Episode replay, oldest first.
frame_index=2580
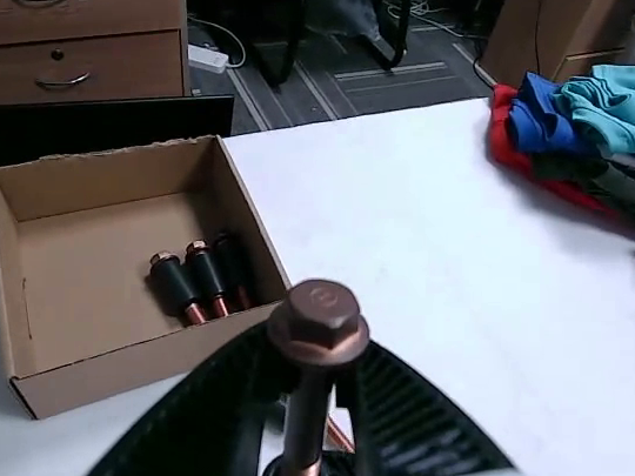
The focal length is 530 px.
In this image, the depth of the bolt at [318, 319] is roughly 4.3 inches.
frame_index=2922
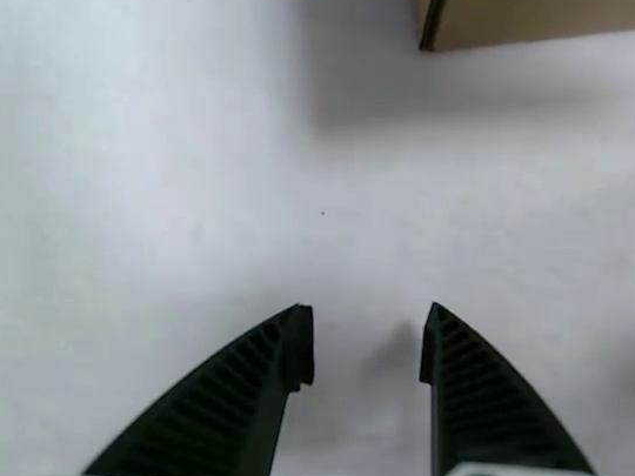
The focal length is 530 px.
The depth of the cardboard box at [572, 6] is 4.6 inches.
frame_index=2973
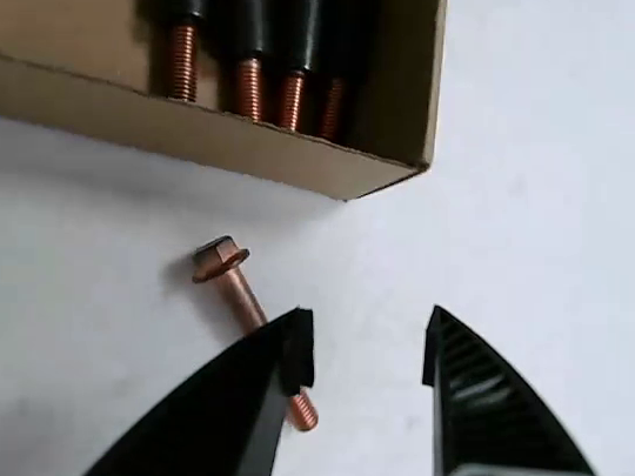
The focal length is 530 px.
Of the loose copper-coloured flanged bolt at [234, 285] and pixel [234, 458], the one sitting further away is the loose copper-coloured flanged bolt at [234, 285].
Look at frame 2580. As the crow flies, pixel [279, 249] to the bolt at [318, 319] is 11.4 inches.
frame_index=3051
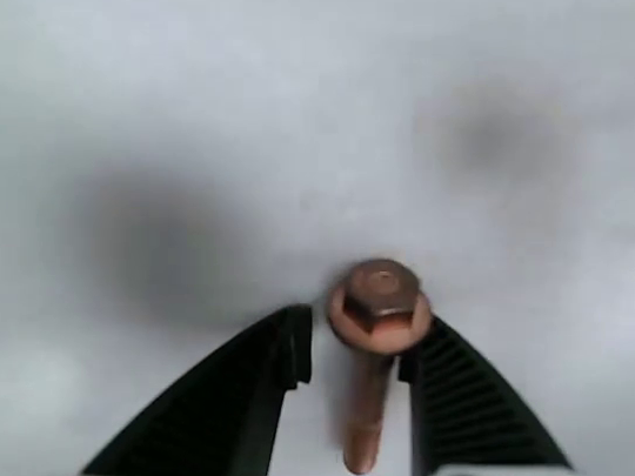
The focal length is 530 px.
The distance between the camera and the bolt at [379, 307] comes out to 4.6 inches.
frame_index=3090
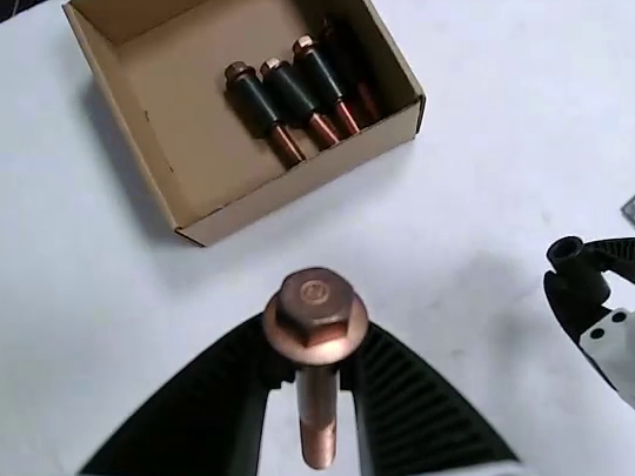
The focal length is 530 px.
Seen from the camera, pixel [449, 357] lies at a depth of 11.6 inches.
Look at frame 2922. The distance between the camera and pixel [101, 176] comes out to 5.5 inches.
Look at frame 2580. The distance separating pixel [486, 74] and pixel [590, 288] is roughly 71.5 inches.
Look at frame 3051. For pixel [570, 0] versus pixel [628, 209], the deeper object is pixel [628, 209].
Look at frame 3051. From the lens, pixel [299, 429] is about 6.4 inches away.
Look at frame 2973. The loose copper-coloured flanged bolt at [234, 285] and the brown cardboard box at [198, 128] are 2.2 inches apart.
